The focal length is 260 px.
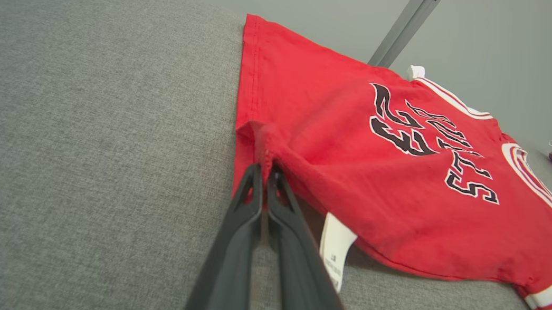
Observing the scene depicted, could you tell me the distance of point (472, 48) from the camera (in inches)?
27.05

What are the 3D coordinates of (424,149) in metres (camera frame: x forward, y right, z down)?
(0.258, 0.143, -0.005)

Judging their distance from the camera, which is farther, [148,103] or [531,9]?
[531,9]

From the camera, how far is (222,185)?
152mm

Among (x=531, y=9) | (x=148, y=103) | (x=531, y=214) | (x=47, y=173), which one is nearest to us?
(x=47, y=173)

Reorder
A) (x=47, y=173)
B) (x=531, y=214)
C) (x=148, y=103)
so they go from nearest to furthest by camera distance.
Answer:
(x=47, y=173) < (x=148, y=103) < (x=531, y=214)

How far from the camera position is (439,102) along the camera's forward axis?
36.9 cm

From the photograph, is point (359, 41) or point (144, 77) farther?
point (359, 41)

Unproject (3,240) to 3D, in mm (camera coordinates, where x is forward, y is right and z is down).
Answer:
(96, -118, 37)

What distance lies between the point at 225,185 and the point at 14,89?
14.3 cm

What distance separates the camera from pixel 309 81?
0.266 meters

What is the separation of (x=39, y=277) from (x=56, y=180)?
1.83 inches

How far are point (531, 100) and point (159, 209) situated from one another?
41.31 inches

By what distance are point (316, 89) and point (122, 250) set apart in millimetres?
216

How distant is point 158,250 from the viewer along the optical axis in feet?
0.390

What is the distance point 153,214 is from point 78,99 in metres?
0.094

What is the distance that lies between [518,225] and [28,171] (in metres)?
0.369

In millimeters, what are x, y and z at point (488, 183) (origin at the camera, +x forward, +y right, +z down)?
(264, 212, 28)

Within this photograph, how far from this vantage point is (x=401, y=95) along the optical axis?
327 millimetres

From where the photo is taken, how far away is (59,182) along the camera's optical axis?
0.388 ft

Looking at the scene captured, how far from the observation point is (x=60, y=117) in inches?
5.48

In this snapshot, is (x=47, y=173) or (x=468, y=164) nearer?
(x=47, y=173)

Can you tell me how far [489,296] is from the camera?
0.181 m
